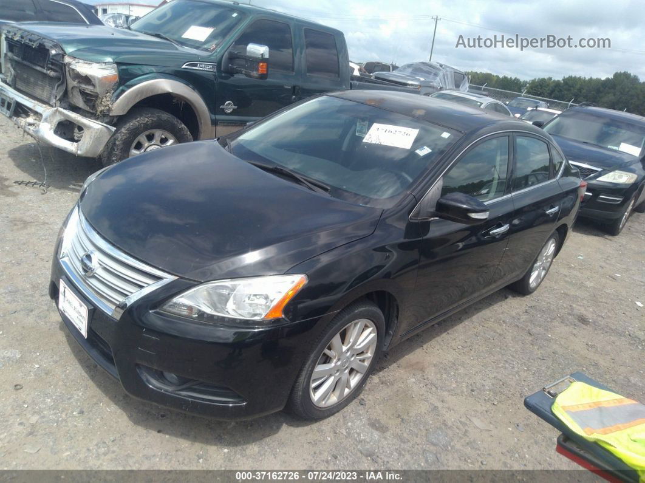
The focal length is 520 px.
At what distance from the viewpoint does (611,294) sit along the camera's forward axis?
5.61m

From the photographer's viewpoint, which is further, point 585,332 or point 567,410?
point 585,332

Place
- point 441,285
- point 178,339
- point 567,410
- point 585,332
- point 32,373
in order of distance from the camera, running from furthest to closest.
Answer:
point 585,332
point 441,285
point 32,373
point 178,339
point 567,410

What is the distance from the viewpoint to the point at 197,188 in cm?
292

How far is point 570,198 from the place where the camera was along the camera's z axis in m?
4.77

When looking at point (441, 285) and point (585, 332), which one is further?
point (585, 332)

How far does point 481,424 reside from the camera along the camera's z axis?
3.12 m

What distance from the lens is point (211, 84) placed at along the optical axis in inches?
223

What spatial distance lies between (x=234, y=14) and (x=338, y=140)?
3388 millimetres

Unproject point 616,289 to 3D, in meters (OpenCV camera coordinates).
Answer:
(3.30, 0.54, 5.78)

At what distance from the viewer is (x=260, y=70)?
233 inches

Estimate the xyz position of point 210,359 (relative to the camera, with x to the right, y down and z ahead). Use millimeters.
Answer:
(-491, 519, 2262)

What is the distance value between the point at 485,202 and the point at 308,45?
4004 millimetres

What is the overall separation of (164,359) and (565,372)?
3036 millimetres

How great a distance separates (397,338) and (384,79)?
7.19 metres

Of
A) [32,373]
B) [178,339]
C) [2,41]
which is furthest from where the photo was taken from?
[2,41]

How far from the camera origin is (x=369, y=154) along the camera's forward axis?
3.37 m

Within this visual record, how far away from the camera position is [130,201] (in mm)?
2771

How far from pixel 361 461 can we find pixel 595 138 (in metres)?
7.92

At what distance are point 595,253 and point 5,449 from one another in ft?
22.8

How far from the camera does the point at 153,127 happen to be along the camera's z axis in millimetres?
5352

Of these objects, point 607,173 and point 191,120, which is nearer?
point 191,120

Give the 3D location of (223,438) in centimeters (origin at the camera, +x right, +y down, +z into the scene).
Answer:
(-50, 100, 262)
